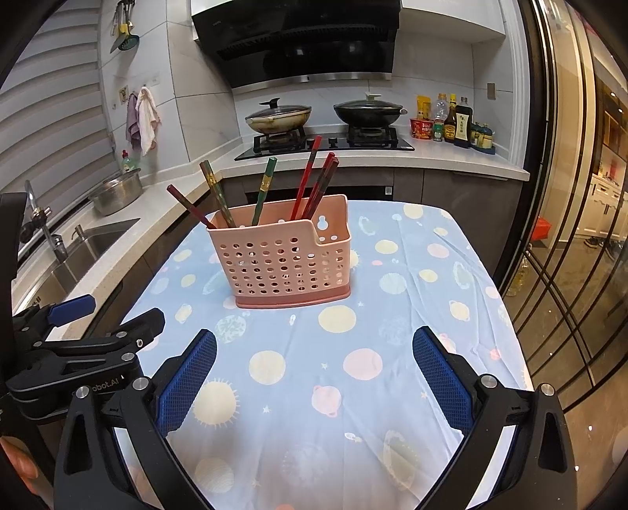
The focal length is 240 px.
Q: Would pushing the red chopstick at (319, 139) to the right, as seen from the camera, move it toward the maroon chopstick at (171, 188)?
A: no
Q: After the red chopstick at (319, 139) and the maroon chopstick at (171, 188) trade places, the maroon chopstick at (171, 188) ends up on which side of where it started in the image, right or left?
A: right
